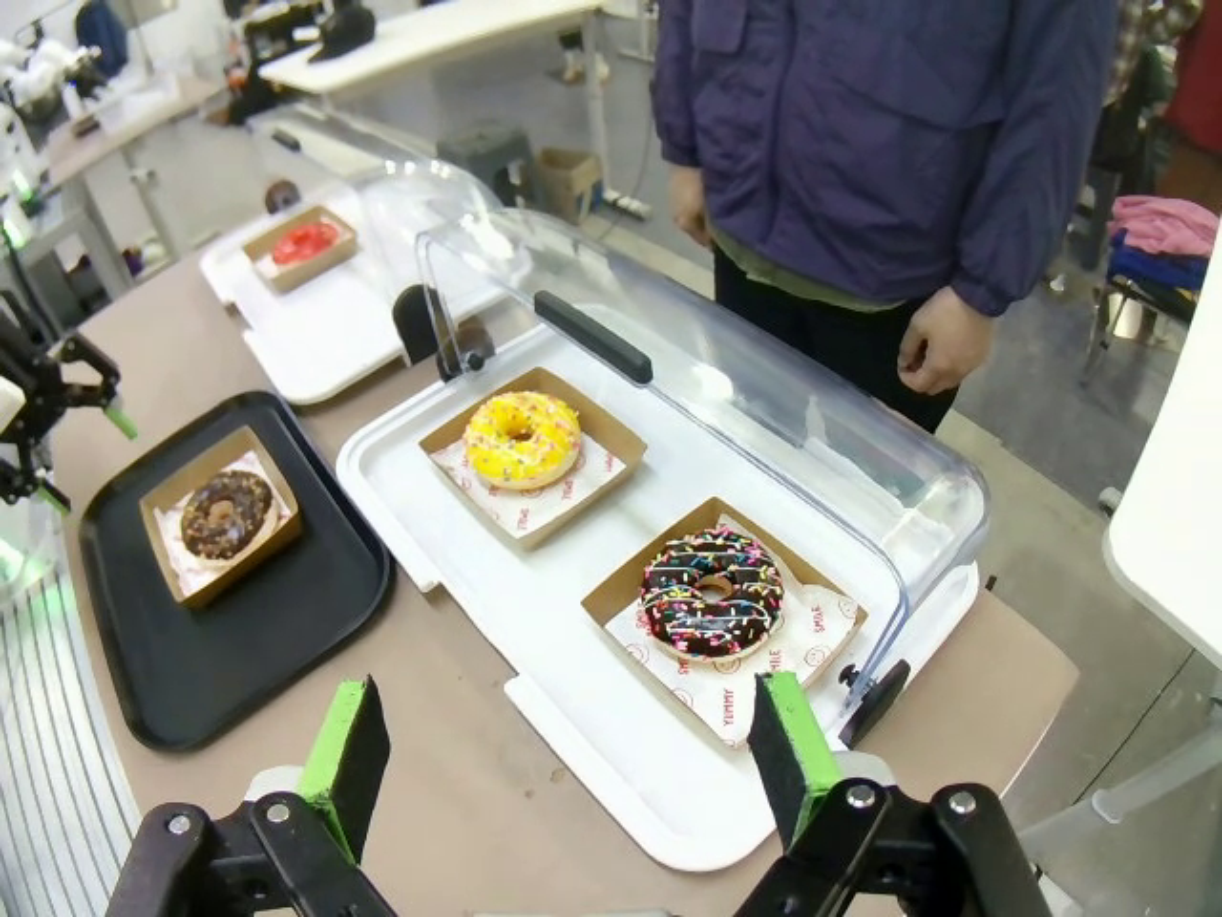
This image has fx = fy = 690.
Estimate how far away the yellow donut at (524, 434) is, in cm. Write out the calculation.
Physical span ~ 9.2 cm
Edge pixels: (464, 440), (579, 440)
Span in the image = 579 - 464 = 115 px
Distance = focal length * physical span / span in the image = 690 * 9.2 / 115 = 55.2 cm
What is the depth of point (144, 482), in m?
0.60
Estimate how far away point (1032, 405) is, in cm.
162.7
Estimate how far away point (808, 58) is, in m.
0.52
